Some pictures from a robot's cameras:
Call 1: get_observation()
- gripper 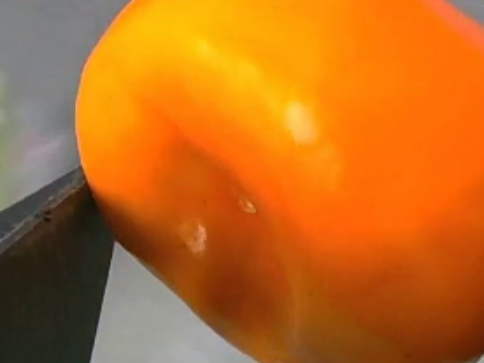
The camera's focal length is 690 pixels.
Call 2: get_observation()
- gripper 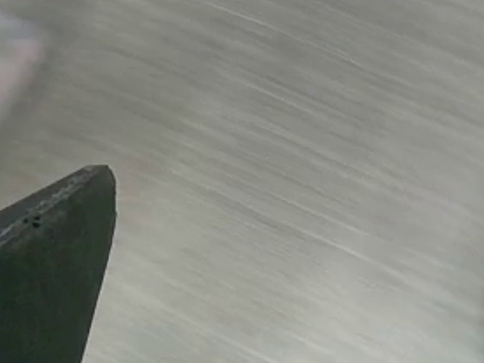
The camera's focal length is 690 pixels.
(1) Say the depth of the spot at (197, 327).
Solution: 47.6 cm.
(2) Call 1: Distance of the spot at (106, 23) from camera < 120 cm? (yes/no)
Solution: Yes.
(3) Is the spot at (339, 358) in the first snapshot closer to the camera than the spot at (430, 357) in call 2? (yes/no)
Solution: Yes.
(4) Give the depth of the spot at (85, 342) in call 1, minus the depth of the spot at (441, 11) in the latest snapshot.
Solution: -31.6 cm.
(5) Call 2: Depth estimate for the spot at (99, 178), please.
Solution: 14.4 cm.
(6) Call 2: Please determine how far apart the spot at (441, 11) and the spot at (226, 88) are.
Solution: 15.8 cm.
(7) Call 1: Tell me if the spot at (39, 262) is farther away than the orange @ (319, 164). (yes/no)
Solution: Yes.
